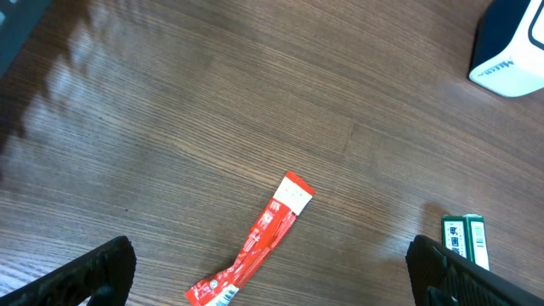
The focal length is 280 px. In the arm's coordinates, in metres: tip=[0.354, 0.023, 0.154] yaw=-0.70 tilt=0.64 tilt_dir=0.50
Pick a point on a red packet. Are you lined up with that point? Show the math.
Red packet: at (214, 290)
Where the gripper would land if lowered straight down: (224, 213)
Offset right in the image: about -0.008 m
Offset up in the image: about -0.064 m
Image right, in the arm's axes = (cos(yaw), sin(yaw)) = (cos(-0.70), sin(-0.70)) = (0.765, -0.644)
Image up, in the arm's axes = (-sin(yaw), cos(yaw)) = (0.644, 0.765)
Move = offset right * image right + offset up * image up = -0.008 * (0.765, -0.644) + (-0.064) * (0.644, 0.765) = (-0.047, -0.044) m
Goal = tip + move = (0.354, 0.023) + (-0.047, -0.044) = (0.307, -0.021) m
Distance to move = sqrt((-0.047)^2 + (-0.044)^2) = 0.064 m
Lined up (within 0.02 m)? 0.064 >= 0.02, so no
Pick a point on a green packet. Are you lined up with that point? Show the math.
Green packet: at (463, 228)
Where the gripper would land if lowered straight down: (224, 213)
Offset right in the image: about 0.255 m
Offset up in the image: about -0.018 m
Image right, in the arm's axes = (cos(yaw), sin(yaw)) = (cos(-0.70), sin(-0.70)) = (0.765, -0.644)
Image up, in the arm's axes = (-sin(yaw), cos(yaw)) = (0.644, 0.765)
Move = offset right * image right + offset up * image up = 0.255 * (0.765, -0.644) + (-0.018) * (0.644, 0.765) = (0.183, -0.178) m
Goal = tip + move = (0.354, 0.023) + (0.183, -0.178) = (0.537, -0.155) m
Distance to move = sqrt(0.183^2 + (-0.178)^2) = 0.255 m
Lined up (within 0.02 m)? 0.255 >= 0.02, so no
